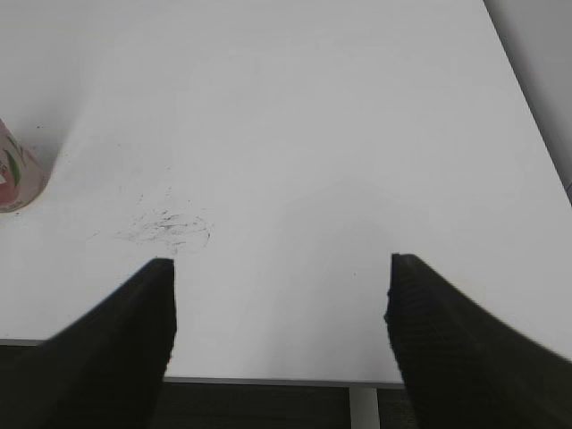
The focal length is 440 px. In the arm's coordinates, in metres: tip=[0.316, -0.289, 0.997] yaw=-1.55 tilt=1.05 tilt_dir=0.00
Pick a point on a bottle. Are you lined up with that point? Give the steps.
Bottle: at (22, 178)
Where the gripper would land, going straight down: (269, 426)
Offset right in the image ≈ -0.225 m
Offset up in the image ≈ 0.203 m
Image right, in the arm's axes = (cos(yaw), sin(yaw)) = (cos(-1.55), sin(-1.55)) = (0.021, -1.000)
Image up, in the arm's axes = (-sin(yaw), cos(yaw)) = (1.000, 0.021)
Move = offset right × image right + offset up × image up = -0.225 × (0.021, -1.000) + 0.203 × (1.000, 0.021) = (0.198, 0.229) m
Target = tip + move = (0.316, -0.289) + (0.198, 0.229) = (0.514, -0.060) m
Distance to move = √(0.198² + 0.229²) = 0.303 m
Lined up (within 0.02 m)? 0.303 ≥ 0.02, so no
